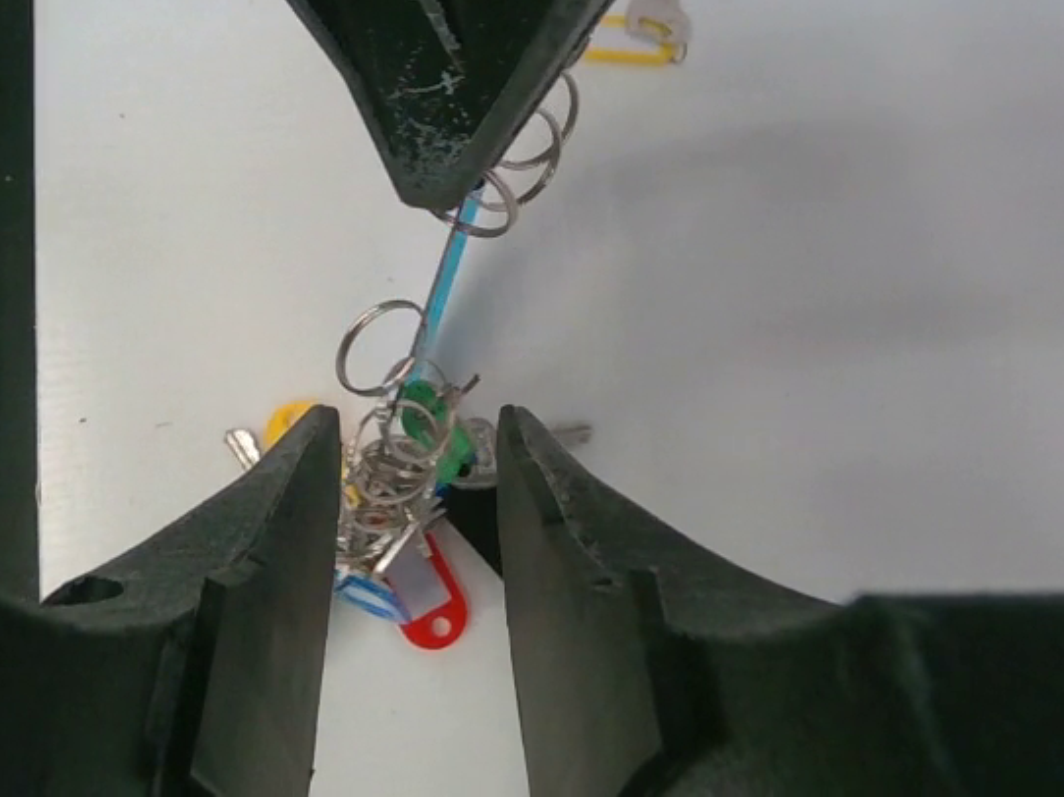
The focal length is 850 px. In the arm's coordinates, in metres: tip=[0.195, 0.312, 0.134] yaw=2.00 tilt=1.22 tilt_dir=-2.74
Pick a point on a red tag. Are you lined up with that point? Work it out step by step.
Red tag: at (434, 629)
Spot straight below the gripper: (389, 503)
Offset right in the picture ≈ 0.015 m
Offset up in the picture ≈ -0.037 m
Picture right, in the arm's axes = (cos(yaw), sin(yaw)) = (cos(2.00), sin(2.00)) = (-0.416, 0.909)
Picture up, in the arm's axes = (-sin(yaw), cos(yaw)) = (-0.909, -0.416)
Move = offset right × picture right + offset up × picture up = 0.015 × (-0.416, 0.909) + (-0.037) × (-0.909, -0.416) = (0.027, 0.029) m
Target = tip + move = (0.195, 0.312) + (0.027, 0.029) = (0.222, 0.341) m
Distance to move = √(0.027² + 0.029²) = 0.040 m
Lined up (within 0.02 m)? 0.040 ≥ 0.02, so no
